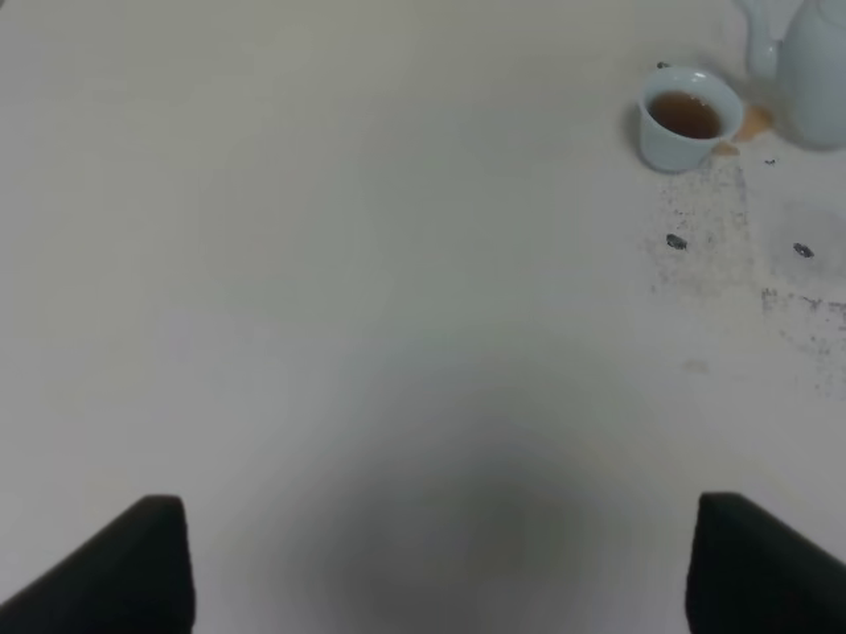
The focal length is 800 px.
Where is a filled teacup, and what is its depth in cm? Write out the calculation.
Location: (688, 116)
Endpoints: (641, 119), (742, 119)
Size in pixels = 742 - 641 = 101 px
True size: about 5.7 cm
Distance = focal length * true size / size in pixels = 800 * 5.7 / 101 = 45.1 cm
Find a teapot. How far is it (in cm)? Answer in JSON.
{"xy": [809, 74], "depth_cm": 46.4}
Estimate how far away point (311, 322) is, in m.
0.403
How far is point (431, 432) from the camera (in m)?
0.377
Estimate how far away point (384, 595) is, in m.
0.336
